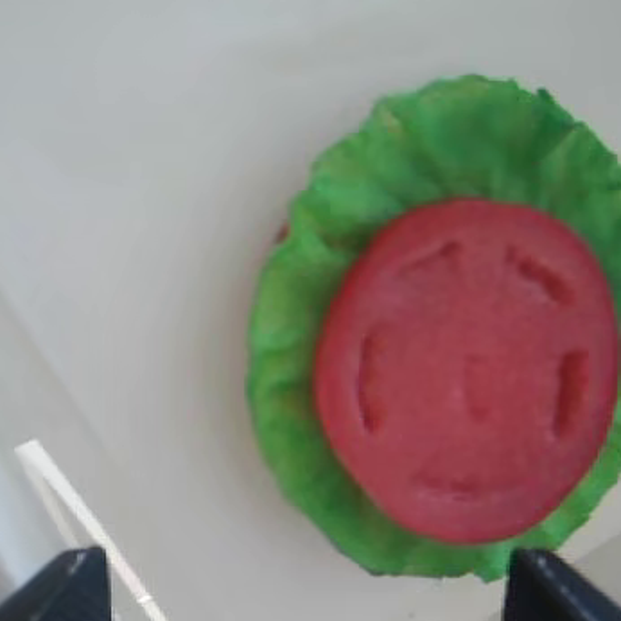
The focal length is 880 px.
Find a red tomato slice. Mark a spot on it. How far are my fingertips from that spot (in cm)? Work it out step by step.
Where the fingertips would meet: pixel (310, 583), depth ≈ 12.1 cm
Red tomato slice: pixel (467, 374), depth ≈ 20.2 cm
Forward = object depth − fingertip depth = 20.2 − 12.1 = 8.1 cm
Right of the fingertips ≈ 3.7 cm
Down from the fingertips ≈ -2.9 cm
Distance = √(forward² + right² + down²) = √(8.1² + 3.7² + (-2.9)²) = 9.4 cm
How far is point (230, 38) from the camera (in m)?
0.20
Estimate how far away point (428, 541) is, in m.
0.22
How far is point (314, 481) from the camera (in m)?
0.21
